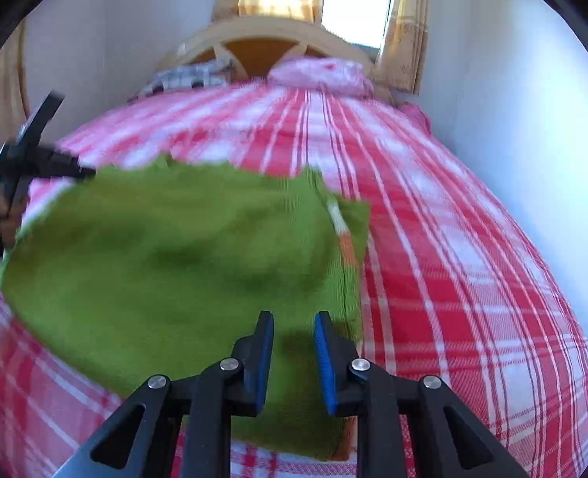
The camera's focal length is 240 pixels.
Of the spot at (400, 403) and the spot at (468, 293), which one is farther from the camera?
The spot at (468, 293)
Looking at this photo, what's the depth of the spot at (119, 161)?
340 mm
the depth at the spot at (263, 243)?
177 mm
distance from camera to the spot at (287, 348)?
121 mm
